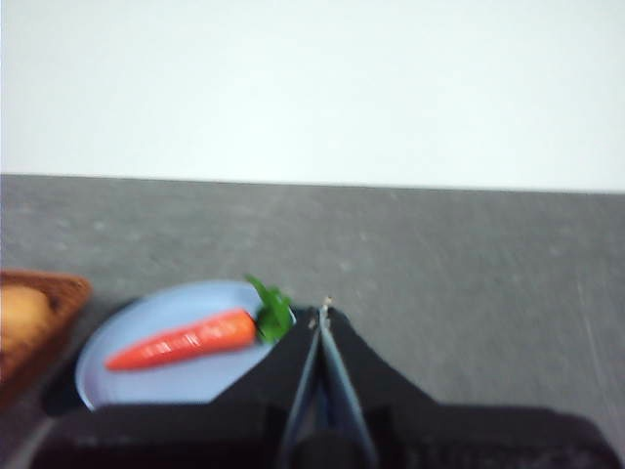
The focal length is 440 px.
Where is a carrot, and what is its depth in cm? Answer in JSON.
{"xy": [230, 329], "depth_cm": 41.7}
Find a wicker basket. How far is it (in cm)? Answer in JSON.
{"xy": [68, 290], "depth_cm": 45.2}
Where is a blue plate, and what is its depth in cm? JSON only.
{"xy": [196, 380], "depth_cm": 40.8}
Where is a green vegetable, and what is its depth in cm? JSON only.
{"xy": [274, 321], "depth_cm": 43.7}
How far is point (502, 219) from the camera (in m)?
0.684
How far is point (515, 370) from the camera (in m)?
0.421
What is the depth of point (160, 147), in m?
0.833
